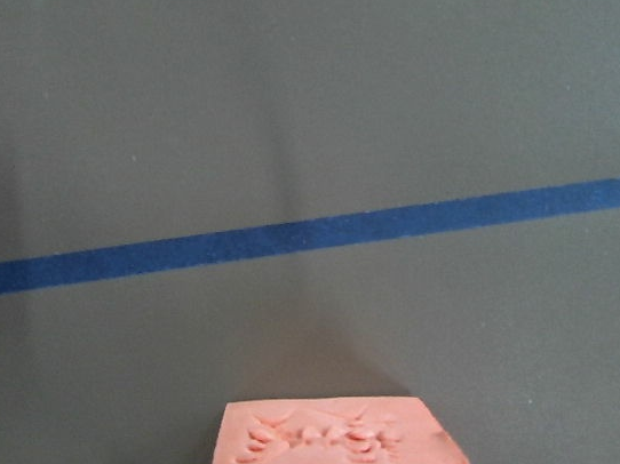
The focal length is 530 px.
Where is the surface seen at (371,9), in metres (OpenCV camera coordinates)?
(0.019, -0.068, 0.166)

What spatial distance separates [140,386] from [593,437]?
15.0 cm

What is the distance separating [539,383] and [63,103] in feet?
0.57

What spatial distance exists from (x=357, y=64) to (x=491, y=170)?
54mm

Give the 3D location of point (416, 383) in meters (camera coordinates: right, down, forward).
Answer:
(0.035, 0.049, 0.172)

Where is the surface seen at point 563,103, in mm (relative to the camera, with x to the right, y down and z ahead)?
(81, -41, 172)

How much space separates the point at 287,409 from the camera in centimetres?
16.0

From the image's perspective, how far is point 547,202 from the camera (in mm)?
173

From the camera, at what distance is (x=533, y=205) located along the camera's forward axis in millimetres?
173

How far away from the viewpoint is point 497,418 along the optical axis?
17.4 centimetres

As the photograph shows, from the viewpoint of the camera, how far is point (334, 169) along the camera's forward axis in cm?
16.7

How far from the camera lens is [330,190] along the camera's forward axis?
0.17 m

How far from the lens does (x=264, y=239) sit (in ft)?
0.54

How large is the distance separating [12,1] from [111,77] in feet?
0.12

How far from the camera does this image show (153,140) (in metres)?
0.16

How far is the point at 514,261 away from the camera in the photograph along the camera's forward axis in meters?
0.17

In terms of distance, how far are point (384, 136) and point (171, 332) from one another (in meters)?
0.09

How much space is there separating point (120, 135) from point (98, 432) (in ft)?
0.30
